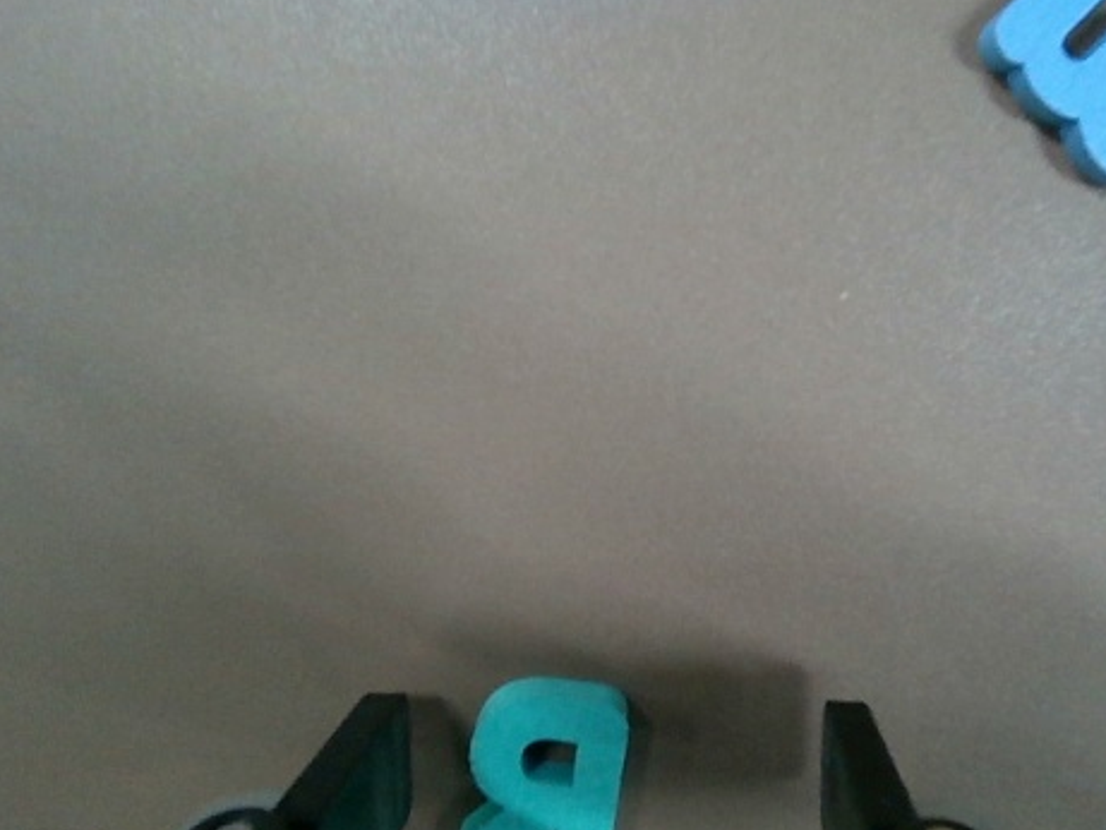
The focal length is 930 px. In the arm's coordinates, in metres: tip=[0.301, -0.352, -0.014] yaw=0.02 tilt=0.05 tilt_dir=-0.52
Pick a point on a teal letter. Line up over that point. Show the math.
Teal letter: pixel (562, 800)
Going straight down, the gripper lands at: (616, 764)
Offset right in the image: about -0.008 m
Offset up in the image: about 0.001 m
Image right, in the arm's axes = (cos(yaw), sin(yaw)) = (cos(0.02), sin(0.02)) = (1.000, 0.020)
Image up, in the arm's axes = (-sin(yaw), cos(yaw)) = (-0.020, 1.000)
Move = offset right * image right + offset up * image up = -0.008 * (1.000, 0.020) + 0.001 * (-0.020, 1.000) = (-0.008, 0.001) m
Target = tip + move = (0.301, -0.352) + (-0.008, 0.001) = (0.293, -0.351) m
Distance to move = sqrt((-0.008)^2 + 0.001^2) = 0.008 m
Lined up before moving (within 0.02 m)? 0.008 < 0.02, so yes
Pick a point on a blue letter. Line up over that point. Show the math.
Blue letter: pixel (1068, 92)
Going straight down, the gripper lands at: (616, 764)
Offset right in the image: about 0.072 m
Offset up in the image: about 0.112 m
Image right, in the arm's axes = (cos(yaw), sin(yaw)) = (cos(0.02), sin(0.02)) = (1.000, 0.020)
Image up, in the arm's axes = (-sin(yaw), cos(yaw)) = (-0.020, 1.000)
Move = offset right * image right + offset up * image up = 0.072 * (1.000, 0.020) + 0.112 * (-0.020, 1.000) = (0.070, 0.113) m
Target = tip + move = (0.301, -0.352) + (0.070, 0.113) = (0.371, -0.239) m
Distance to move = sqrt(0.070^2 + 0.113^2) = 0.133 m
Lined up before moving (within 0.02 m)? 0.133 >= 0.02, so no
